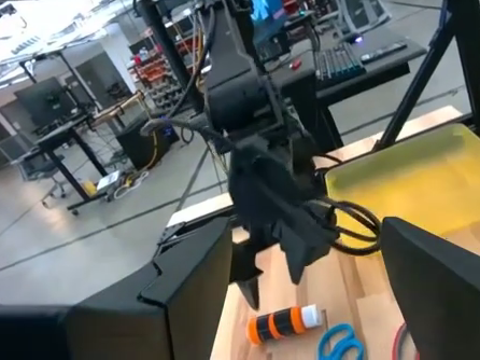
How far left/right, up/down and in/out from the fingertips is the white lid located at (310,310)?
3.3cm right; 27.1cm down; 26.6cm forward.
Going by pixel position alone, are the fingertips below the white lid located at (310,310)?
No.
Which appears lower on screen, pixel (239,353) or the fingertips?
Pixel (239,353).
